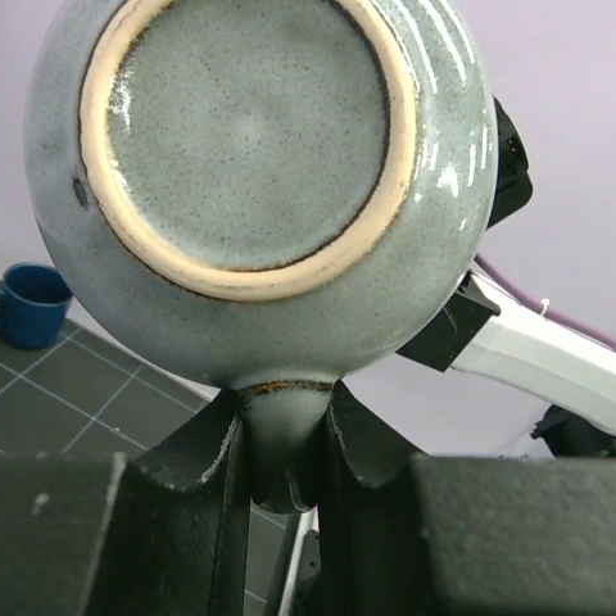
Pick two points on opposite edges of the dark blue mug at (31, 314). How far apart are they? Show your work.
Real size ≈ 11.3 cm
Endpoints: (4, 273), (52, 344)
Size in the image = √((52 - 4)² + (344 - 273)²) = 86 px
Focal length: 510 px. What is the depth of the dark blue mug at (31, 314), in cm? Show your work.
Depth = focal length · real size / size in the image = 510 · 11.3 / 86 = 67.0 cm
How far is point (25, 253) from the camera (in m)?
0.80
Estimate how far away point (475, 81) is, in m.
0.09
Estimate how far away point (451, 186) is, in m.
0.09
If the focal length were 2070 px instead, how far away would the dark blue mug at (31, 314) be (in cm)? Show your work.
Depth = focal length · real size / size in the image = 2070 · 11.3 / 86 = 272.0 cm
